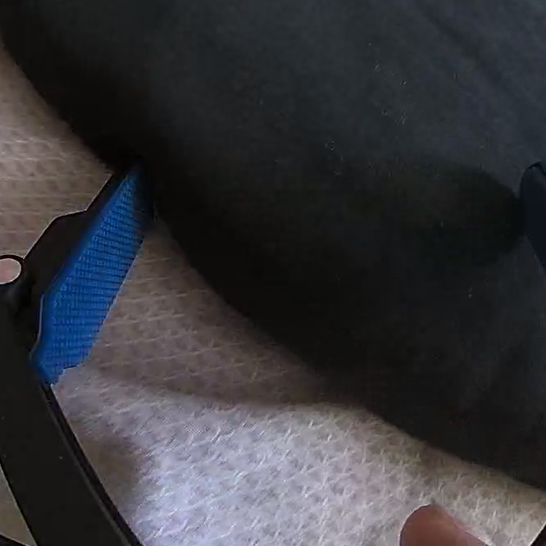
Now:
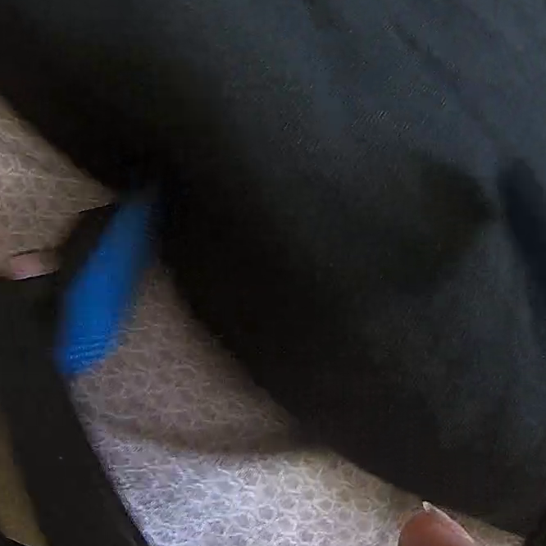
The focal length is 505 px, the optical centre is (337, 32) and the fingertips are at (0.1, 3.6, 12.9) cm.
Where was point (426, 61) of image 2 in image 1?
[445, 33]
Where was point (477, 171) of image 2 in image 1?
[492, 146]
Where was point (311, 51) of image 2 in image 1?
[325, 39]
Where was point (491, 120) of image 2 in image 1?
[511, 85]
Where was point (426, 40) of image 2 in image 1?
[445, 13]
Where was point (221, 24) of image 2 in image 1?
[235, 20]
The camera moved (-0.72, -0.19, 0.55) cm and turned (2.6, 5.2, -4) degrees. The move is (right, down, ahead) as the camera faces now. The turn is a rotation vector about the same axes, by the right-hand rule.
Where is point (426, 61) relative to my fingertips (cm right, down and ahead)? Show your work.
Same point in image 1: (445, 33)
Lens distortion: small
Without the rotation = (445, 33) rotated by (-2.6, -5.2, 4) degrees = (397, 62)
Shift in x = 397 - 426 = -29 px
Pixels from centre = 397 - 337 = 60 px
Depth = (focal length * move right - pixels from centre * move ahead) / shift = (505 * (-0.72) - 60 * 0.55) / (-29) = (-363.6 - 33) / (-29) = -396.6 / (-29) = 13.7 cm
Right of the camera = (x - centre x) * depth / focal length = (426 - 337) * 13.7 / 505 = 2.4 cm
Down from the camera = (y - centre y) * depth / focal length = (61 - 32) * 13.7 / 505 = 0.8 cm
From the fingertips = (right, down, depth) - fingertips = (2.4, 0.8, 13.7) - (0.1, 3.6, 12.9) = (2.3, -2.8, 0.8) cm
Between the fingers? no
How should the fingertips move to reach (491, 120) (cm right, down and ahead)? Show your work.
Same point in image 1: (511, 85)
Lens distortion: small
Without the rotation = (511, 85) rotated by (-2.6, -5.2, 4) degrees = (457, 117)
Shift in x = 457 - 491 = -34 px
Pixels from centre = 457 - 337 = 120 px
Depth = (focal length * move right - pixels from centre * move ahead) / shift = (505 * (-0.72) - 120 * 0.55) / (-34) = (-363.6 - 66) / (-34) = -429.6 / (-34) = 12.6 cm
Right of the camera ~ 4.0 cm
Down from the camera ~ 2.3 cm
From the fingertips = (right, down, depth) - fingertips = (4.0, 2.3, 12.6) - (0.1, 3.6, 12.9) = (3.9, -1.3, -0.3) cm
Between the fingers? maybe
